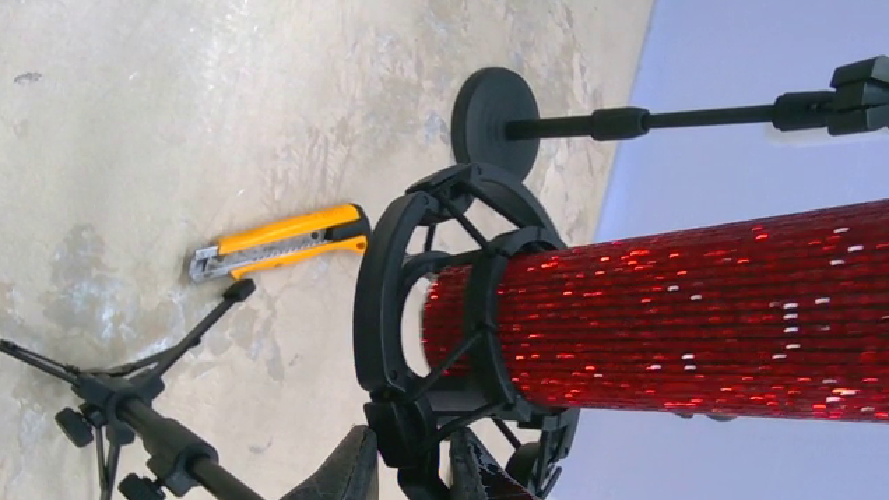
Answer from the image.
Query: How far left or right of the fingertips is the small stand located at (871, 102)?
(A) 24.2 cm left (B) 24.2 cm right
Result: B
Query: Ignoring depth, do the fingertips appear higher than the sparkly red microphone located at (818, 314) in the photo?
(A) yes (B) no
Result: B
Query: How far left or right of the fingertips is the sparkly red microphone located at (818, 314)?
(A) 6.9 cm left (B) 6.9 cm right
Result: B
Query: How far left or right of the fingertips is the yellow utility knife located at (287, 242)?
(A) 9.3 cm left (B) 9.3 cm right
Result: A
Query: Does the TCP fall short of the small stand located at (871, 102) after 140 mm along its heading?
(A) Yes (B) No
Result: A
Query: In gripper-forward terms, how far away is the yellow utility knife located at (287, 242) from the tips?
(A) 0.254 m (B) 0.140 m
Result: A
